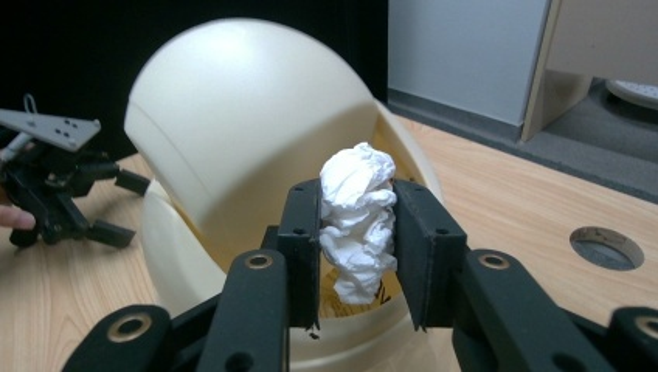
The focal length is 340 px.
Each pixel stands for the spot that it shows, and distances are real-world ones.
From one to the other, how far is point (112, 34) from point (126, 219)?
2.933 ft

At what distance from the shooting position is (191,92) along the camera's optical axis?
0.357 feet

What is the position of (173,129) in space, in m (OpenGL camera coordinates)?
(-0.048, 0.018, -0.105)

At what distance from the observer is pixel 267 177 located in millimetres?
112

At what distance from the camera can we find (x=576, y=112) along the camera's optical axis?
5.371ft

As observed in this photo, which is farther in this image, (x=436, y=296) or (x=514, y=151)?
(x=514, y=151)

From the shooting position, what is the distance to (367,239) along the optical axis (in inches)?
3.71

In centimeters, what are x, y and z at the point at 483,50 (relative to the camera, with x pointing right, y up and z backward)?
(66.4, 58.3, -142.7)

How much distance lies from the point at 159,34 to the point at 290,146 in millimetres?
1252

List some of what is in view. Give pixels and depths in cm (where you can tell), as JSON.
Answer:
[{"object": "domed swing lid", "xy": [241, 117], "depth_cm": 10.9}, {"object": "crumpled white paper wad", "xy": [357, 211]}]

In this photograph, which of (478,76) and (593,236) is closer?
(593,236)

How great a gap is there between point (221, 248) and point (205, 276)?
0.040ft

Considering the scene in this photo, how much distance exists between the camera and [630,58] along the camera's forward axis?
1089 mm

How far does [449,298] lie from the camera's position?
0.250ft

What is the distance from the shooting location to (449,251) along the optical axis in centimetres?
7.3

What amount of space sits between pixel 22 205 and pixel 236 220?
1.108 feet

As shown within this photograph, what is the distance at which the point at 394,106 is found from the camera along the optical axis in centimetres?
191.7

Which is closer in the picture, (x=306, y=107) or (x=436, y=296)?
(x=436, y=296)
